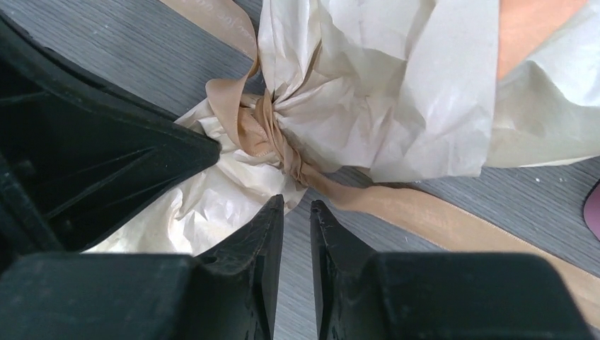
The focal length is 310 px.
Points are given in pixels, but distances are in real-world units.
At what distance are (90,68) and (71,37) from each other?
23mm

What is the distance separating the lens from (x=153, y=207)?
0.153 metres

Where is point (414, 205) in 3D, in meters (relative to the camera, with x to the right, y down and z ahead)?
(0.067, 0.021, 0.183)

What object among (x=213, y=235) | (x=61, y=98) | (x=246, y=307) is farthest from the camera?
(x=213, y=235)

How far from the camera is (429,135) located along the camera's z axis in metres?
0.101

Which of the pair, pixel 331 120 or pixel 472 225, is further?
pixel 472 225

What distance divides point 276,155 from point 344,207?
63 millimetres

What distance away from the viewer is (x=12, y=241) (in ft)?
0.308

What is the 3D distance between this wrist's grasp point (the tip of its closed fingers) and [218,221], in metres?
0.044

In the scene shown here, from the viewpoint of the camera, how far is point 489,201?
6.96 inches

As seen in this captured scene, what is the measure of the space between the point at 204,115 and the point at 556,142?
144 millimetres

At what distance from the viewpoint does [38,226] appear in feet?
0.316

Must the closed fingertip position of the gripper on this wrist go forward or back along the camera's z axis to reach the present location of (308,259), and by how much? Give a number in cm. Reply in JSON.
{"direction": "forward", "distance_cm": 4.9}

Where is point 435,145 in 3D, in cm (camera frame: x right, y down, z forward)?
(4.5, -0.9, 10.2)

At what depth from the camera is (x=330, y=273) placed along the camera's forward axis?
0.073 meters

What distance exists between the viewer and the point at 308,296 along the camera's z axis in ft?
0.662

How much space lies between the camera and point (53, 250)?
0.343ft

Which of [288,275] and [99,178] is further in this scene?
[288,275]

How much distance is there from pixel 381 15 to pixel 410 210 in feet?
0.387

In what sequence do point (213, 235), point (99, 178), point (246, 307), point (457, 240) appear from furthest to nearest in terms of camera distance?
point (457, 240), point (213, 235), point (99, 178), point (246, 307)

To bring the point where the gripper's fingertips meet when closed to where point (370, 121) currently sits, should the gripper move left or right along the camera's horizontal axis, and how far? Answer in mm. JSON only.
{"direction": "right", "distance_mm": 30}

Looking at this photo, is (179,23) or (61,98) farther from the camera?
(179,23)

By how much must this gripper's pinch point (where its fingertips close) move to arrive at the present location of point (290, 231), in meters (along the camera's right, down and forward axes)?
(-0.004, 0.022, 0.048)

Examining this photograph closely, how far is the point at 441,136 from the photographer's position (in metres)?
0.101

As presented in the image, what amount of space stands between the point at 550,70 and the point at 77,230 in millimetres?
170

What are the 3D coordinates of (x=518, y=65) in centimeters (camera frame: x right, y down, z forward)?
(6.7, -3.3, 9.4)

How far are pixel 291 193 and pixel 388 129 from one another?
68 millimetres
